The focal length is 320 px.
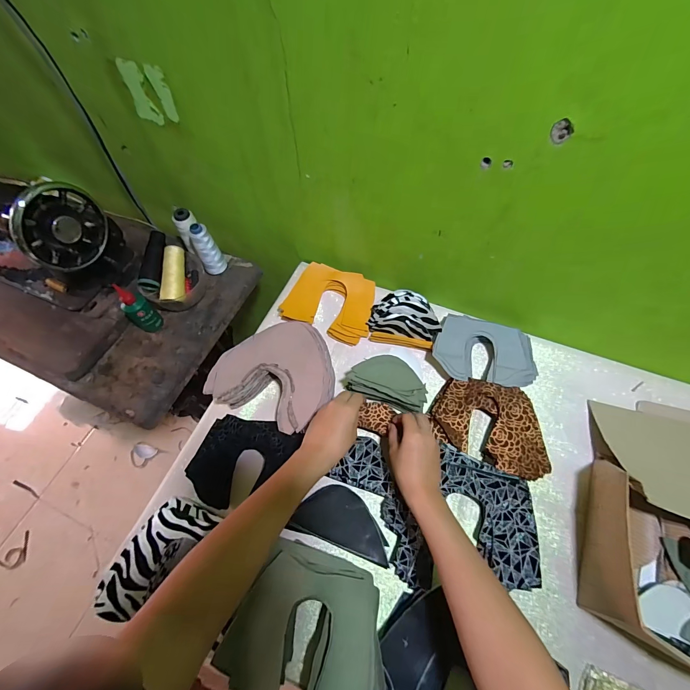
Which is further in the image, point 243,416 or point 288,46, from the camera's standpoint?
point 243,416

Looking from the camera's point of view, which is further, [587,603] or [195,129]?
[195,129]

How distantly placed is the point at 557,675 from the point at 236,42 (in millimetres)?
716

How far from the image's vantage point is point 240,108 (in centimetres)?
46.4

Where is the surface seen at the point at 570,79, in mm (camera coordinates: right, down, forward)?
(214, -251, 306)

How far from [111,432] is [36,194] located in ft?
3.400

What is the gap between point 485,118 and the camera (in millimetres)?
358

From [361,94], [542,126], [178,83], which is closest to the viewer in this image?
[542,126]

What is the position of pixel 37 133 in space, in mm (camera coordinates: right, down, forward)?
(-680, -467, 715)

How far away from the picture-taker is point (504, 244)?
1.545ft

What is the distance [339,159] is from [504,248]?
274 millimetres

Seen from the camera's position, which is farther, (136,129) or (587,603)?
(136,129)

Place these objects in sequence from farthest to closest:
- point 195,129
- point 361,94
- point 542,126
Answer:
point 195,129
point 361,94
point 542,126

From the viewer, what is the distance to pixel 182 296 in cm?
62.2

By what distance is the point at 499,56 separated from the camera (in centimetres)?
31.5

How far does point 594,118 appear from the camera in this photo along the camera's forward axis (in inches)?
12.60

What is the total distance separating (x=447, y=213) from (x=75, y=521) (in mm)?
1468

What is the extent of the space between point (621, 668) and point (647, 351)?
444 millimetres

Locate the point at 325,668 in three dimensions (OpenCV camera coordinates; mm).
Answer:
(-22, 359, 359)

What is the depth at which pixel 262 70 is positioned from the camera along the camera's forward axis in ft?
1.334

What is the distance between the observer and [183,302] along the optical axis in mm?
631

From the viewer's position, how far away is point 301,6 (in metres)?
0.343

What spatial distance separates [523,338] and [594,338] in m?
0.124
